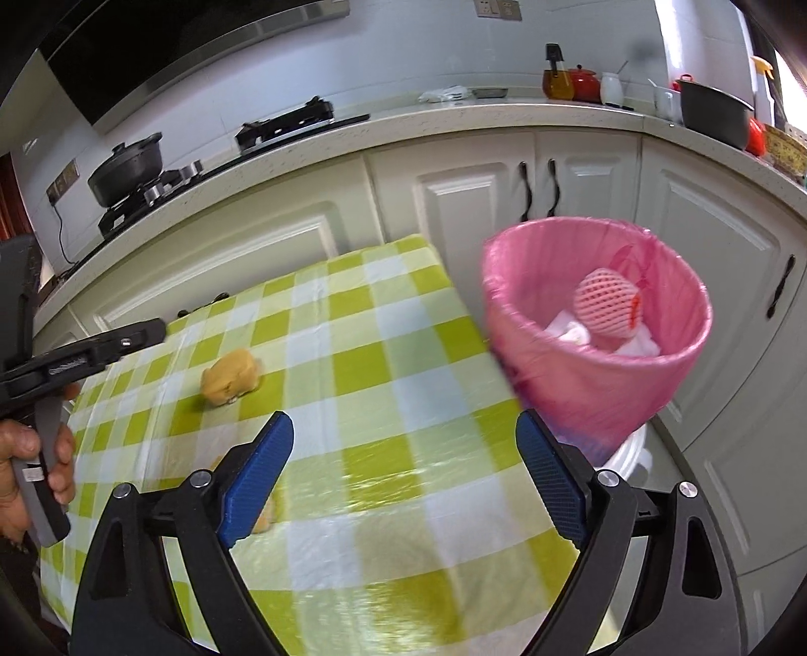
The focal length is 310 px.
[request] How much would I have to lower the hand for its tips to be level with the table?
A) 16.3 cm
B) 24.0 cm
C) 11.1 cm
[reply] C) 11.1 cm
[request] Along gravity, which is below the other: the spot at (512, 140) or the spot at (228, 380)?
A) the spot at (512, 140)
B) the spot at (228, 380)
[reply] B) the spot at (228, 380)
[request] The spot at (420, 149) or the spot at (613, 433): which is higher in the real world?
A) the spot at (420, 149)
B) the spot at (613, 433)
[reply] A) the spot at (420, 149)
